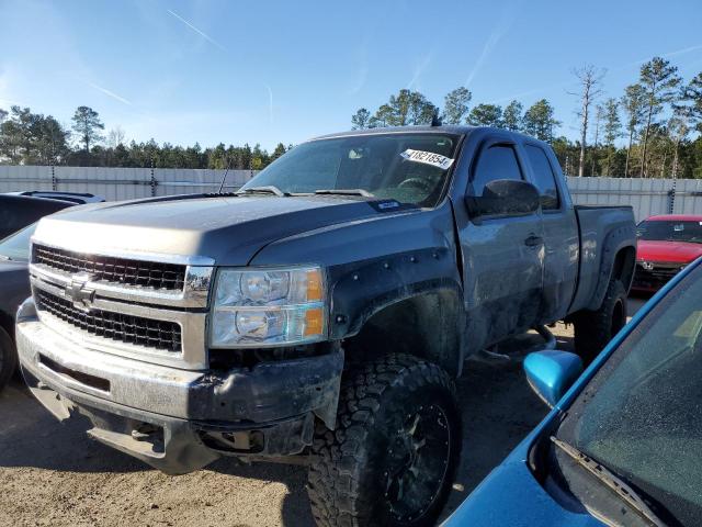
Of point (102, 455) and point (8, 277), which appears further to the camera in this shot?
point (8, 277)

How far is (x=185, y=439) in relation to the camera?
2.16 meters

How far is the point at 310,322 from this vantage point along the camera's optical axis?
222 centimetres

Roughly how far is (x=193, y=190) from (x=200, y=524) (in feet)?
56.3

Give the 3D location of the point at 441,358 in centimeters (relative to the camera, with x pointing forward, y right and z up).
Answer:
(309, 49, -51)

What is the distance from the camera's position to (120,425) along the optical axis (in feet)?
7.84

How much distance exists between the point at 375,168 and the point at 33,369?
2213mm

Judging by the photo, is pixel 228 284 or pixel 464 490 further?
pixel 464 490

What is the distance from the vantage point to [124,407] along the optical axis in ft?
7.50

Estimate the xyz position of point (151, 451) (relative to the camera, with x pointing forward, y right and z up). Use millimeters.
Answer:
(2305, -805, -761)

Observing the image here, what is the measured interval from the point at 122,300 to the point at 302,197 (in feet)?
4.17

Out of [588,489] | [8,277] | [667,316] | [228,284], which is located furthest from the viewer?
[8,277]

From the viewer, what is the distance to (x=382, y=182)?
11.4ft

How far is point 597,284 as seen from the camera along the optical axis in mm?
5105

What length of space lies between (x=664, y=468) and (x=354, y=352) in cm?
177

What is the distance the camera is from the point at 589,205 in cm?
518

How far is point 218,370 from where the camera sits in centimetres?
219

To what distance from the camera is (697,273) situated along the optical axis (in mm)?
1856

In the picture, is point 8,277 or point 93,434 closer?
point 93,434

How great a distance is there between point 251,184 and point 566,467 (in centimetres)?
299

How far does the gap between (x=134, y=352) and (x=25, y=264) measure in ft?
9.92

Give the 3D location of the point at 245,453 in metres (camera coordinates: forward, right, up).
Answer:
(2.21, -0.41, -0.74)

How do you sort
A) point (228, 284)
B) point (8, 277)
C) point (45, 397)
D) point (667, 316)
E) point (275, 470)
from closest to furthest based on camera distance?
point (667, 316) < point (228, 284) < point (45, 397) < point (275, 470) < point (8, 277)
